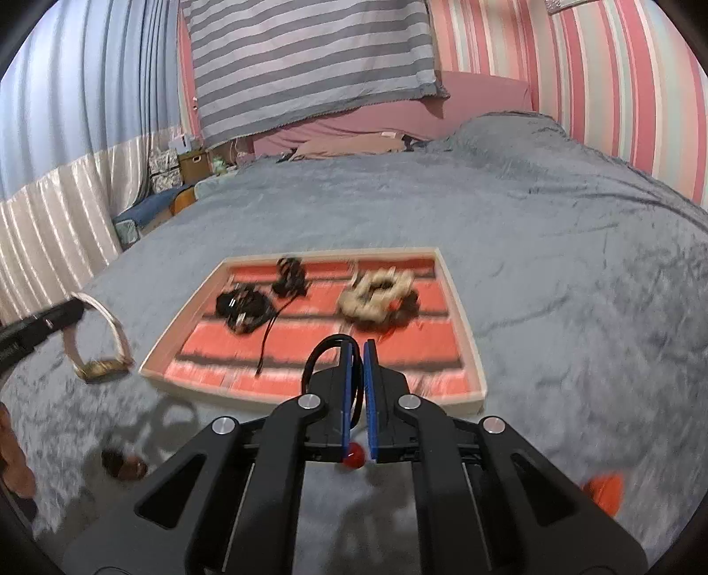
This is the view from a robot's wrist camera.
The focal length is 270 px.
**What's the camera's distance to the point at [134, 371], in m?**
around 0.252 m

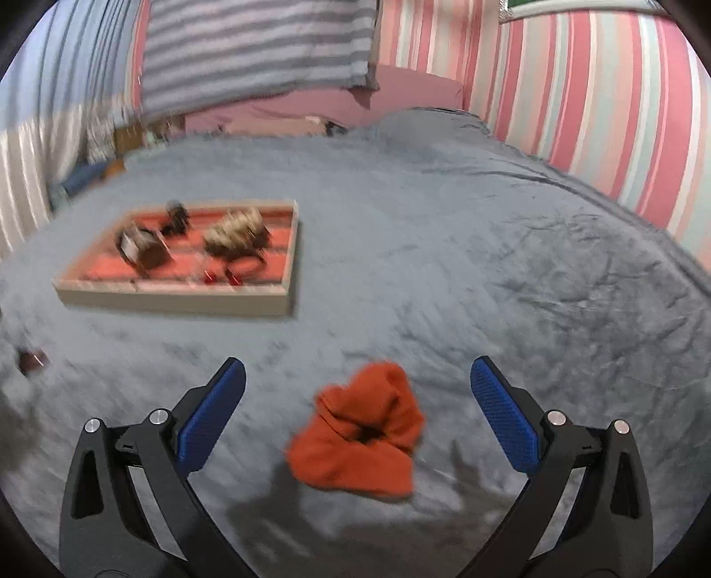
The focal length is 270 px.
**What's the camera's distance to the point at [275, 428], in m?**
around 0.168 m

